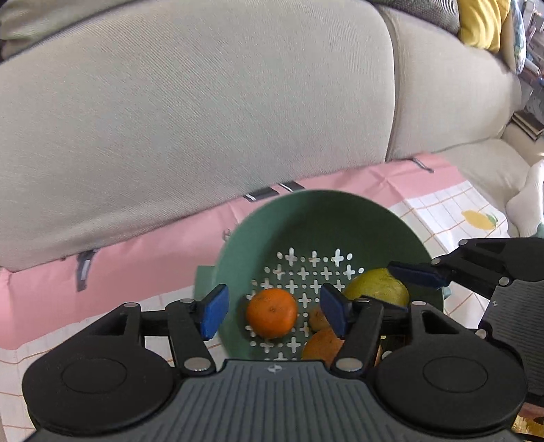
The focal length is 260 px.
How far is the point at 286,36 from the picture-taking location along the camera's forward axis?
275 millimetres

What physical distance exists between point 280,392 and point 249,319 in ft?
0.60

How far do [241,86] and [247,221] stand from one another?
180 mm

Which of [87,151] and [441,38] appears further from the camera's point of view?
[441,38]

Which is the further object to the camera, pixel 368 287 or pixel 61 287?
pixel 61 287

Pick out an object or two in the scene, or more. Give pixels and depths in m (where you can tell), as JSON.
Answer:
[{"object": "orange", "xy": [272, 313], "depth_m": 0.217}, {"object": "small brown fruit", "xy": [317, 318]}, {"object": "yellow-green pear-like fruit", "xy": [376, 291]}]

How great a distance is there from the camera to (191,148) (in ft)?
0.98

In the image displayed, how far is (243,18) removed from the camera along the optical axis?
0.25 metres

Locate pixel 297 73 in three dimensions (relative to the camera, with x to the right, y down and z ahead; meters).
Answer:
(0.034, -0.198, 0.305)

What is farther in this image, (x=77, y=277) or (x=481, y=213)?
(x=481, y=213)

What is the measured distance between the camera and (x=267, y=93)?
304 millimetres

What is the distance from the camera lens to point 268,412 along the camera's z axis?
0.04 metres

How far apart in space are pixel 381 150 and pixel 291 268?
309 mm

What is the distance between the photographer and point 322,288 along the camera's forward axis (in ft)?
0.46

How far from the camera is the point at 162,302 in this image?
0.25 m

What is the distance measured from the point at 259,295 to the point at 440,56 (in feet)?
1.91

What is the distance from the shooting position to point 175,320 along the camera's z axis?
0.08 metres

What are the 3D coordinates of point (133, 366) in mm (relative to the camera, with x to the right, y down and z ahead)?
(-36, 38, 52)
